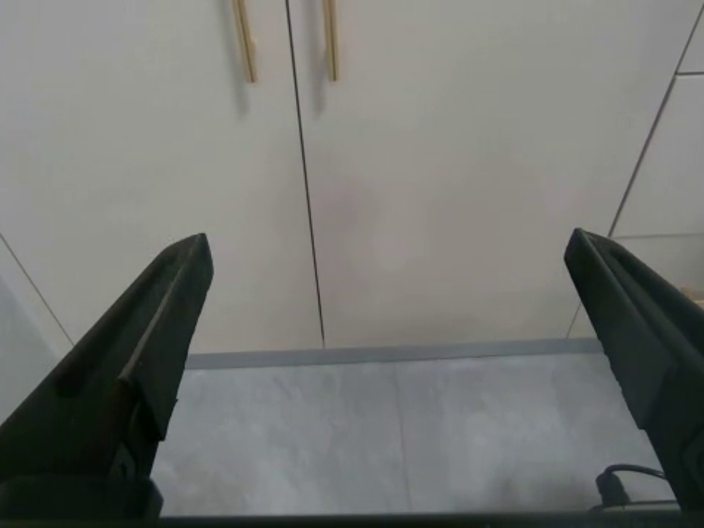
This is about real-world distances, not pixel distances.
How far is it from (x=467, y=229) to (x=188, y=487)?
546 millimetres

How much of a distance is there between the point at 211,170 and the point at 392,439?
48.8 centimetres

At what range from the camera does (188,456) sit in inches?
28.62

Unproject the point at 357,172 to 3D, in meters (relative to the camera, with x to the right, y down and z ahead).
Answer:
(0.005, -0.105, 0.547)

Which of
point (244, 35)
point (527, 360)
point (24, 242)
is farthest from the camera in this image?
point (527, 360)

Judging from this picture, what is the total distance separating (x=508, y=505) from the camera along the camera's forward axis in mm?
678

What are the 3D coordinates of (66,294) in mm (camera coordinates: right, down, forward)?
(-394, 42, 653)

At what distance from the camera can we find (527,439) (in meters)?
0.741

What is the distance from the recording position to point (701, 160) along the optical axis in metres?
0.556

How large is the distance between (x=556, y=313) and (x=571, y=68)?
0.377m

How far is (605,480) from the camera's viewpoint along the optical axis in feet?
2.160

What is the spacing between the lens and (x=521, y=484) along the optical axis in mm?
690

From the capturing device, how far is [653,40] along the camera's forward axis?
0.464 m

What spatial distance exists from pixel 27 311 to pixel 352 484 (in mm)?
533

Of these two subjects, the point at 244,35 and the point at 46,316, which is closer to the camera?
the point at 244,35

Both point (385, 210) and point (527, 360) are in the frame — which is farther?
point (527, 360)

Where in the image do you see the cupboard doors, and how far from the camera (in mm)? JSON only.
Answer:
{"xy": [402, 148], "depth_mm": 530}

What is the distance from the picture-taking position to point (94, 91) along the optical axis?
0.476m
